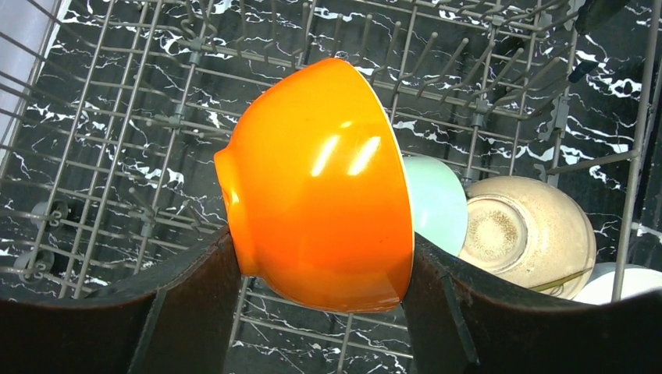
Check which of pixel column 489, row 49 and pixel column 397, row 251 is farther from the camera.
pixel column 489, row 49
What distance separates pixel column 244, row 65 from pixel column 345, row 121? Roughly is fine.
about 13 in
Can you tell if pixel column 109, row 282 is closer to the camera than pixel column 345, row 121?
no
